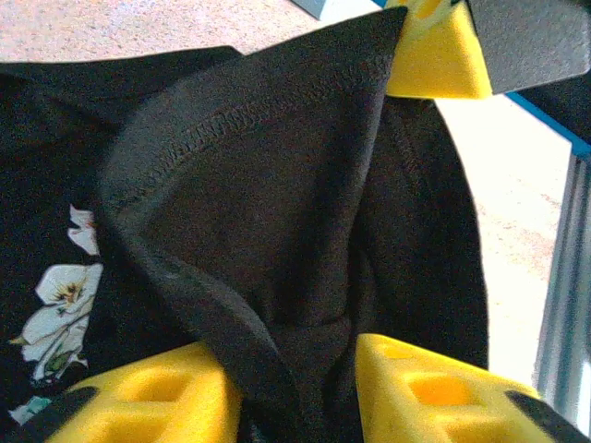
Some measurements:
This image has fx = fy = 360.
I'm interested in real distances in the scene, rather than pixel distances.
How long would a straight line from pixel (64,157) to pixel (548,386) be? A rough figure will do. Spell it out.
thirty-nine centimetres
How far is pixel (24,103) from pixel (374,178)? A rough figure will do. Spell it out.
twenty-four centimetres
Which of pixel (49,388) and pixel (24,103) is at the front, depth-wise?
pixel (49,388)
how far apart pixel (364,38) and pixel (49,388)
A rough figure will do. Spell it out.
seventeen centimetres
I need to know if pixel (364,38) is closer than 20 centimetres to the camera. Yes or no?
yes
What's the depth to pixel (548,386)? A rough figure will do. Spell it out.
twenty-eight centimetres
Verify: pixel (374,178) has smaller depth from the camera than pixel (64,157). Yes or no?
yes
